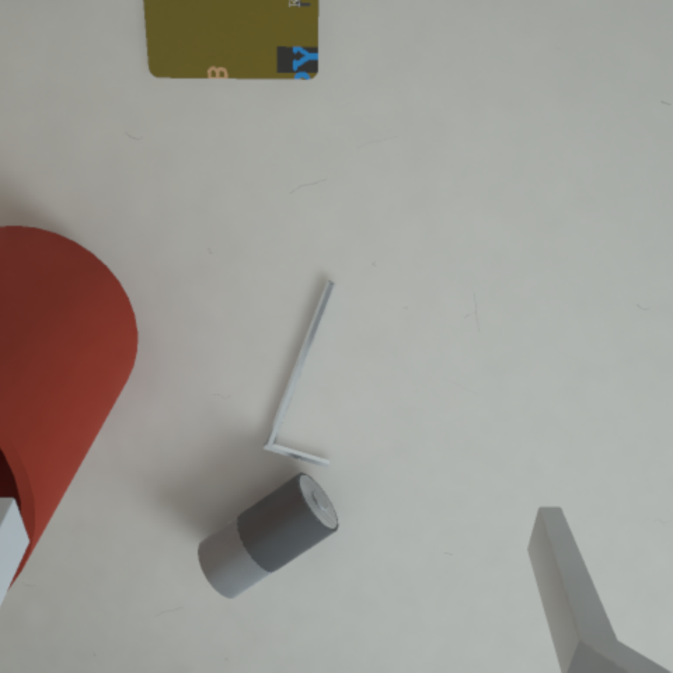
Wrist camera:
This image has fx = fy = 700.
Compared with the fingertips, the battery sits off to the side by 13 mm to the left.
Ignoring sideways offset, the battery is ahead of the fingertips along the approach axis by 71 mm.
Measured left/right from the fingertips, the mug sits 62 mm to the left.
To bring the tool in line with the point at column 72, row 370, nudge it left.
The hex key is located 114 mm from the end effector's fingertips.
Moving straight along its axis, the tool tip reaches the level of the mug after 30 mm.
